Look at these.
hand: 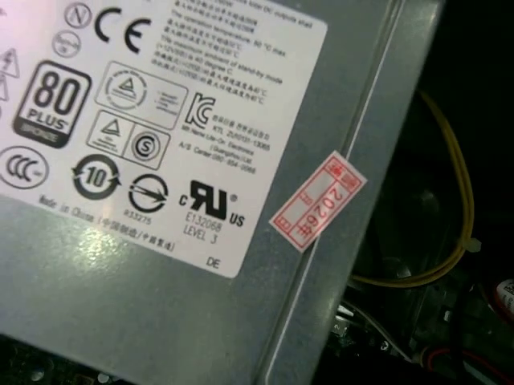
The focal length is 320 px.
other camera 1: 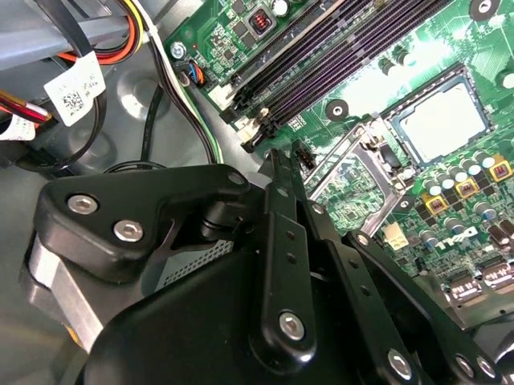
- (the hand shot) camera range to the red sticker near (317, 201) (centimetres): 4.9
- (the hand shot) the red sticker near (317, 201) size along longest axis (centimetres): 1.5
